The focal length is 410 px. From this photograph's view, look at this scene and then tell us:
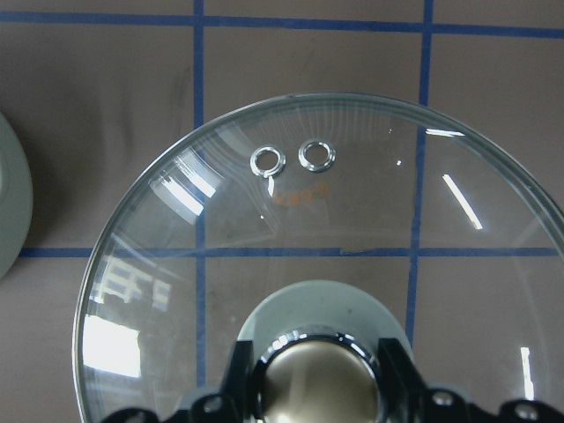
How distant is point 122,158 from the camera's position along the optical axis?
0.423 m

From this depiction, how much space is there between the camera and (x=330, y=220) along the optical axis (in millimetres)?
405

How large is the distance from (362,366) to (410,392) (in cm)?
1.8

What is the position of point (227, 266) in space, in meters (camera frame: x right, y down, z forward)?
(-0.059, 0.057, 0.402)

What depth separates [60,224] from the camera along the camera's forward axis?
42.8 centimetres

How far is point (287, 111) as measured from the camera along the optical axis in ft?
0.689

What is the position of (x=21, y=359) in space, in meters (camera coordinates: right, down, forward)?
(-0.293, 0.166, 0.445)

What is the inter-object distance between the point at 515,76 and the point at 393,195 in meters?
0.187

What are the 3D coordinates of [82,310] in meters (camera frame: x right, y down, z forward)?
(-0.098, 0.049, 0.194)

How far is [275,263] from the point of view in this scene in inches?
16.60

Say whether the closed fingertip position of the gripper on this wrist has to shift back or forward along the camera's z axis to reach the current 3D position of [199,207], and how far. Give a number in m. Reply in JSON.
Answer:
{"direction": "forward", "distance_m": 0.074}

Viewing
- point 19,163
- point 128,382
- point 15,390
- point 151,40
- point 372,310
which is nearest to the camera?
point 372,310

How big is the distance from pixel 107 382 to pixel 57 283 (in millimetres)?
280

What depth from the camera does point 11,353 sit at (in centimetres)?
44.3

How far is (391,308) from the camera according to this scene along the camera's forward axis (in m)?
0.463

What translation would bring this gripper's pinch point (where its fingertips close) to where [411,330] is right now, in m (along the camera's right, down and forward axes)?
(0.133, 0.080, 0.309)

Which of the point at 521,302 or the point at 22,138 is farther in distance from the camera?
the point at 521,302

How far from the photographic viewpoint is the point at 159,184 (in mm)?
208

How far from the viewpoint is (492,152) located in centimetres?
18.4

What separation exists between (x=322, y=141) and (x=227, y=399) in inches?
6.54

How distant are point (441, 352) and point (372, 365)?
39.2cm

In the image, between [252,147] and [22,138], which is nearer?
[252,147]

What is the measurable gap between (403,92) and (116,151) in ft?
1.006

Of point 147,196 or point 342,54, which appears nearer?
point 147,196

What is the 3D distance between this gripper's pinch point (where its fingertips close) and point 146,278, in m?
0.116

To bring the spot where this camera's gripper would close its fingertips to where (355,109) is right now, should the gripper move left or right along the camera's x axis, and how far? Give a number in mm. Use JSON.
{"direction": "right", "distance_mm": 23}

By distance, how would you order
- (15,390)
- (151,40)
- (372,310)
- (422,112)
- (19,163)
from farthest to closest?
(15,390) → (151,40) → (19,163) → (422,112) → (372,310)
